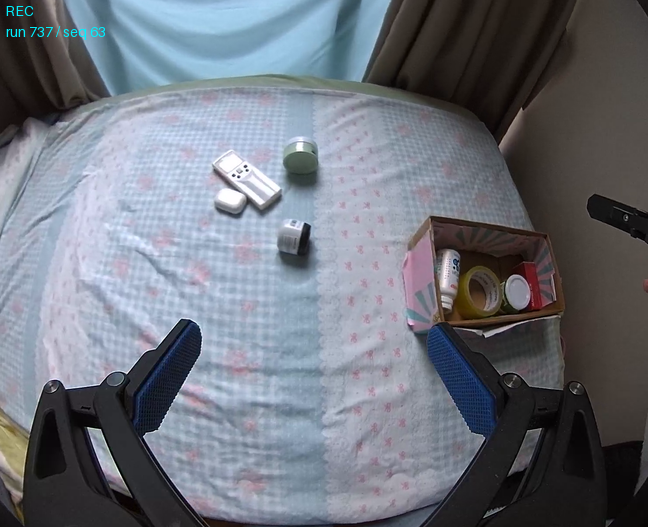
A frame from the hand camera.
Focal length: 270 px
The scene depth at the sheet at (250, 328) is 0.400 m.
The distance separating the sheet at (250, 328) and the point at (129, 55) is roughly 1.127 m.
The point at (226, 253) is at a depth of 0.441 m.
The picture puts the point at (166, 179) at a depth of 0.475 m.
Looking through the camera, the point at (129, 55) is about 0.594 m away.
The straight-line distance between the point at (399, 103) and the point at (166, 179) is 0.636 m.
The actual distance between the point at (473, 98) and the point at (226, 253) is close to 0.976 m.
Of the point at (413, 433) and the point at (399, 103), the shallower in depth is the point at (413, 433).
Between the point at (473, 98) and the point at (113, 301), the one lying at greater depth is the point at (473, 98).
